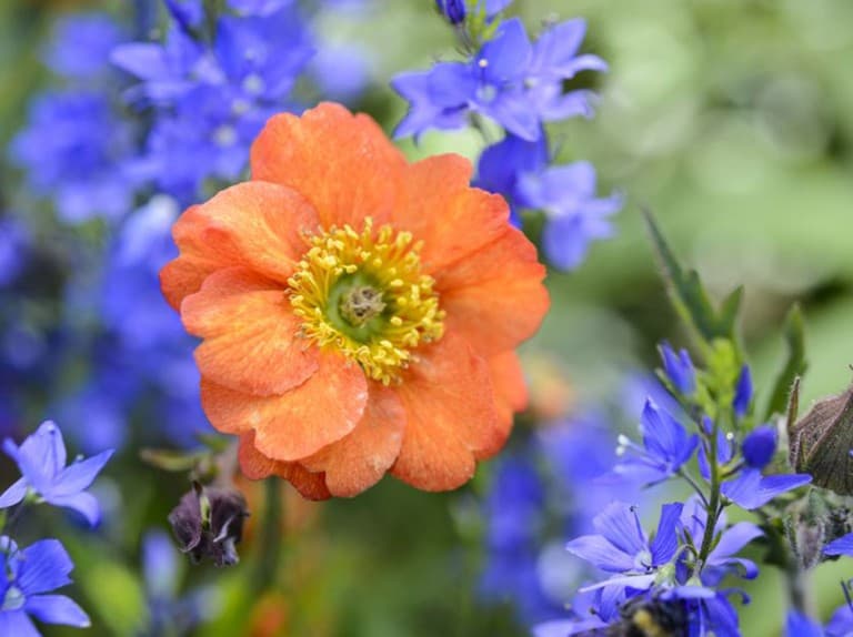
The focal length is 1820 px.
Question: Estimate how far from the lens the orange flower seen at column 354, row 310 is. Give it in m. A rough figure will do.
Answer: 0.20

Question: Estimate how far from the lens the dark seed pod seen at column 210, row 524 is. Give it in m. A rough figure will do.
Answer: 0.19

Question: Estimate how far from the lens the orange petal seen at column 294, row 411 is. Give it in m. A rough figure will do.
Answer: 0.18

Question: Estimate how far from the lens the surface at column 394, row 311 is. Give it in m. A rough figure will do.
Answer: 0.20

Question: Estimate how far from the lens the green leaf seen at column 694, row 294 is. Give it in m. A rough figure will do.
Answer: 0.19

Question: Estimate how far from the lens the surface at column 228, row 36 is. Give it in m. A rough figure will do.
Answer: 0.22

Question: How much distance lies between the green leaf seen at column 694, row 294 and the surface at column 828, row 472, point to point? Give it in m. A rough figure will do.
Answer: 0.02

